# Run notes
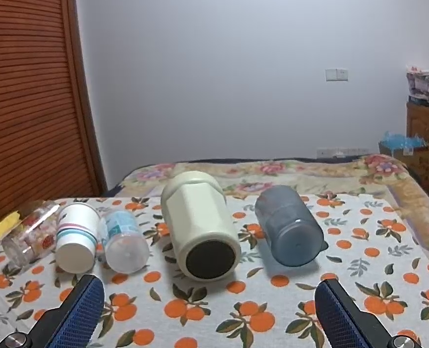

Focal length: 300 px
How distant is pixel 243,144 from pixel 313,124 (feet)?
1.9 ft
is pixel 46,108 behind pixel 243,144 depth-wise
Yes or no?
No
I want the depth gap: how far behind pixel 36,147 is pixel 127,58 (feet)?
3.9 ft
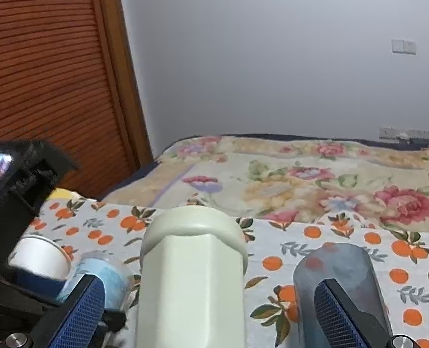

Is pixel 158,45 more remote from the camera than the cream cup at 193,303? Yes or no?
Yes
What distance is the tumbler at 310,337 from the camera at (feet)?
0.5 ft
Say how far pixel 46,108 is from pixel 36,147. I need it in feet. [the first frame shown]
0.6 ft
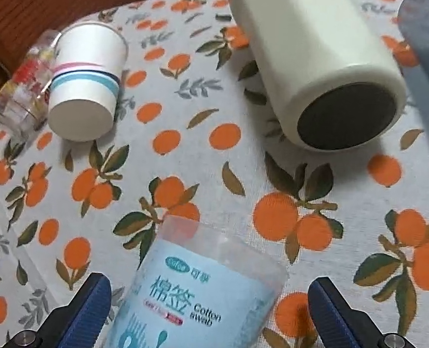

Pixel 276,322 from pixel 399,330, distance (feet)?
0.2 ft
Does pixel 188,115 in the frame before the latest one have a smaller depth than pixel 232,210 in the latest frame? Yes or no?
No
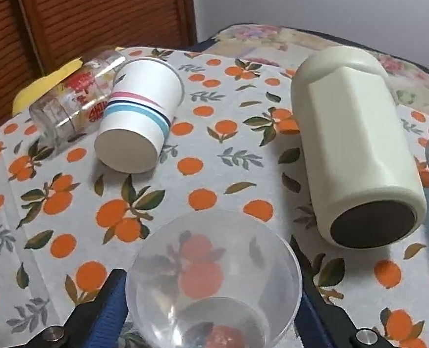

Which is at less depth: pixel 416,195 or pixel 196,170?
Pixel 416,195
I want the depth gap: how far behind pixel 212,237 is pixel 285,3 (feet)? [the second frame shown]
5.0 ft
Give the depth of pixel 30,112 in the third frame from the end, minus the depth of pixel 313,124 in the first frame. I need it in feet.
-4.4 ft
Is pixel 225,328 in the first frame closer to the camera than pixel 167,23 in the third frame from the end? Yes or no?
Yes
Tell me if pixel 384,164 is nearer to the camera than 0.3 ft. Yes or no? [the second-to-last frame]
No
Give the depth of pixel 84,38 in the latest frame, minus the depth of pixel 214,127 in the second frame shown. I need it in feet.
-4.9 ft
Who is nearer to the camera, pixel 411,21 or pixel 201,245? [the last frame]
Pixel 201,245
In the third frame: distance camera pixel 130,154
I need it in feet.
0.7 ft
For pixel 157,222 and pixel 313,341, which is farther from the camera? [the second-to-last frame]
Pixel 157,222
